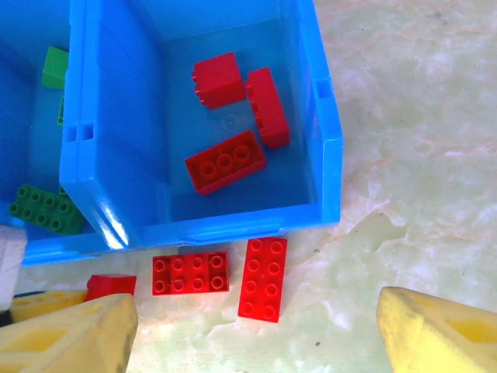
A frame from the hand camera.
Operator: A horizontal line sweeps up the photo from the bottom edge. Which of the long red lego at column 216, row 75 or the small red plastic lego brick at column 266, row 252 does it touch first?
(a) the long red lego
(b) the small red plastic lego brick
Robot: b
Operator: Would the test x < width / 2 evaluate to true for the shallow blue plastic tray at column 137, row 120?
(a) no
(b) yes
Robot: b
